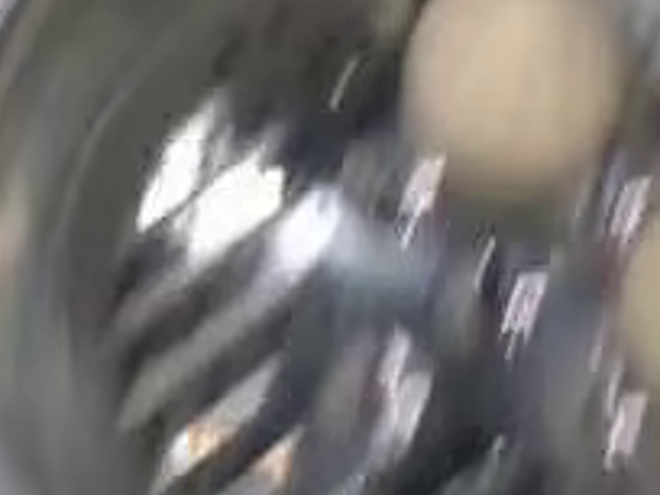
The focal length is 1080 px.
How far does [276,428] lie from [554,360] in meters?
0.090

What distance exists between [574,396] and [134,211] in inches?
6.00

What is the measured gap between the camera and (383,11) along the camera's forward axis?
1.264 feet

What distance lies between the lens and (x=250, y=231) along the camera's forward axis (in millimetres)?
357

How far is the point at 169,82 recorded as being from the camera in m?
0.376

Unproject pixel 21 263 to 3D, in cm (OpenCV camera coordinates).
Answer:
(-8.5, 0.6, 32.2)

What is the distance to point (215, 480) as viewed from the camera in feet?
1.076

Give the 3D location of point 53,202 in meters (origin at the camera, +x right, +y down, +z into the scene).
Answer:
(-0.081, -0.012, 0.343)

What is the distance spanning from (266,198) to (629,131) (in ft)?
0.409

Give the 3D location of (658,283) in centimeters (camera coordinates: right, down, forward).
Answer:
(10.2, 1.1, 32.5)

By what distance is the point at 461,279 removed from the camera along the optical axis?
348 millimetres

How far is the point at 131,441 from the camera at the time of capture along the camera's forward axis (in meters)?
0.332

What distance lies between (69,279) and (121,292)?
15mm

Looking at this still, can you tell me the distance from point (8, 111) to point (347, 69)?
4.53 inches

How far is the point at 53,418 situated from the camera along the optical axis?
32.0 centimetres

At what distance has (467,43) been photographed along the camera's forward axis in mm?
337

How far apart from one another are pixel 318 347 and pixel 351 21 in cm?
11.7

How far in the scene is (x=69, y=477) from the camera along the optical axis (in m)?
0.312
